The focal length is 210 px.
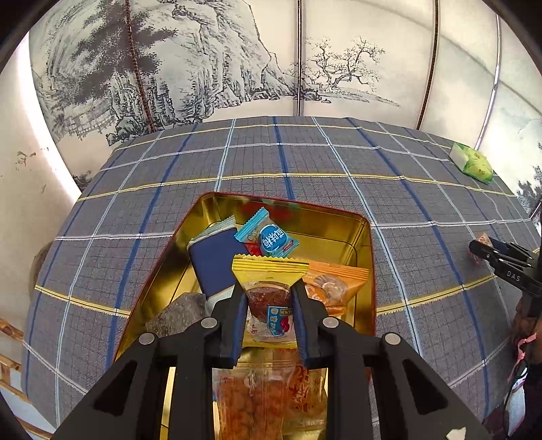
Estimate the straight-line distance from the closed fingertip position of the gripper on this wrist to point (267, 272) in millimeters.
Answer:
30

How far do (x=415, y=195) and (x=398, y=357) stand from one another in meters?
0.324

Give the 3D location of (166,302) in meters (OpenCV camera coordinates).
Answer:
(-0.096, 0.066, 0.168)

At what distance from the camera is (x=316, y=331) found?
7.1 centimetres

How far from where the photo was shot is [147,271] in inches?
8.08

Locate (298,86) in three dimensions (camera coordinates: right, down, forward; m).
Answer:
(0.092, -0.450, 0.537)

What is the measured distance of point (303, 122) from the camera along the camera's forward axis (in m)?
0.465

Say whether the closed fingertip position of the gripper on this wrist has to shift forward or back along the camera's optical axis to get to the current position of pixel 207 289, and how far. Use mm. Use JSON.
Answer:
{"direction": "forward", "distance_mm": 34}

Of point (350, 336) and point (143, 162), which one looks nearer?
point (350, 336)

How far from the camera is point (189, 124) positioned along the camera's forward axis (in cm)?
58.3

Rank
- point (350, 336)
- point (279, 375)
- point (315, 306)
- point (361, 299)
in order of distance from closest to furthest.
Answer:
point (350, 336)
point (315, 306)
point (279, 375)
point (361, 299)

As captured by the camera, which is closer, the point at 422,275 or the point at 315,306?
the point at 315,306

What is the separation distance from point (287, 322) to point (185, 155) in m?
0.378

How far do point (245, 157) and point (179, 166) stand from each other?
0.404 feet

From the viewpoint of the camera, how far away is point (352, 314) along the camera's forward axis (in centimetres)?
16.6

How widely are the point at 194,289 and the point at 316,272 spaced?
117mm

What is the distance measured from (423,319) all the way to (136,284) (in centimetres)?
31.6

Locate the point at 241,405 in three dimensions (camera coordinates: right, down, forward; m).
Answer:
(-0.018, 0.109, 0.095)

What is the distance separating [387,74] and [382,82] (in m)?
0.039

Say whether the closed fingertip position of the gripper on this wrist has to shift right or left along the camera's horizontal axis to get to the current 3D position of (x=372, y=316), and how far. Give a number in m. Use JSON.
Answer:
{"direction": "right", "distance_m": 0.074}

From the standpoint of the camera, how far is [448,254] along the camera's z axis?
207 mm

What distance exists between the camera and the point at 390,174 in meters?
0.321

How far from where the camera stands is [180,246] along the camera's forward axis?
0.612ft

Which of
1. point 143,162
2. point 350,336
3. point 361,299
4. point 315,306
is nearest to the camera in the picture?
point 350,336

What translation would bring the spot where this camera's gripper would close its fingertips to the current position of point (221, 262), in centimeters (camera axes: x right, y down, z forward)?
(-4.2, -0.6, 5.0)

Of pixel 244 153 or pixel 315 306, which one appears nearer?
pixel 315 306

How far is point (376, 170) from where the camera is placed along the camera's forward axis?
0.325m
